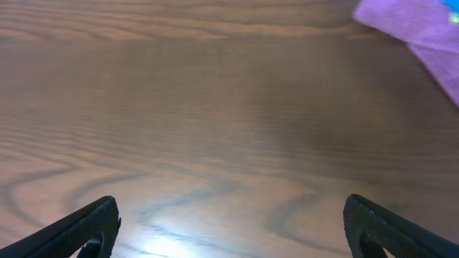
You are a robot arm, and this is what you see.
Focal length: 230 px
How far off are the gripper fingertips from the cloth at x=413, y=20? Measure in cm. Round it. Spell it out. twenty-eight centimetres
